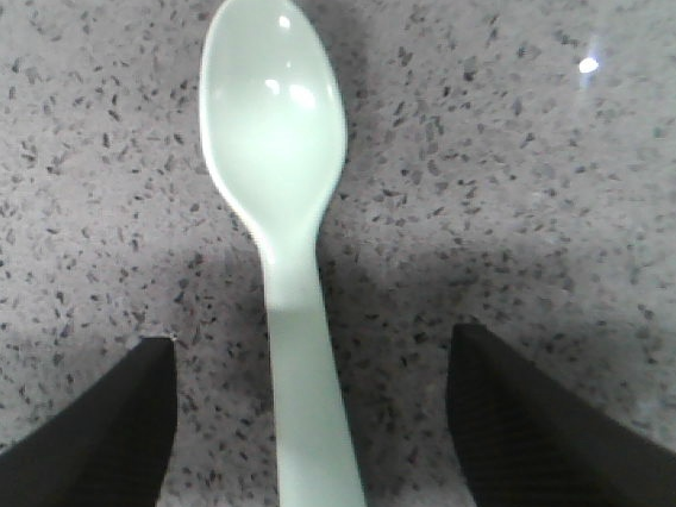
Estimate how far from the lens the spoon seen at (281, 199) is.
I'd estimate 13.3 cm.
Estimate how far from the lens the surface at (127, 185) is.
I'd say 14.2 cm.
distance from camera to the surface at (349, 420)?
The camera is 14.5 cm from the surface at (349, 420).
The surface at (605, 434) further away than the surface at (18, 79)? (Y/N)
N
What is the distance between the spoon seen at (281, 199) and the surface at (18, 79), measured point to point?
Approximately 7.3 cm.
